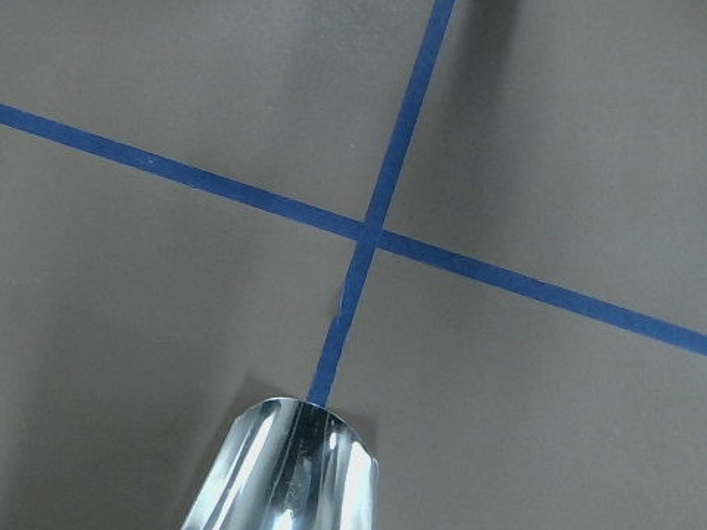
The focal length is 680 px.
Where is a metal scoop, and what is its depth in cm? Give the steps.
Location: (285, 502)
Edges: (203, 483), (374, 483)
Apparent size = 374 - 203 = 171 px
Real size ≈ 8.1 cm
Distance = focal length × real size / apparent size = 680 × 8.1 / 171 = 32.2 cm
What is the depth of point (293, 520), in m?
0.310
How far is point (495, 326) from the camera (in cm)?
34.3
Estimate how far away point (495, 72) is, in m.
0.356
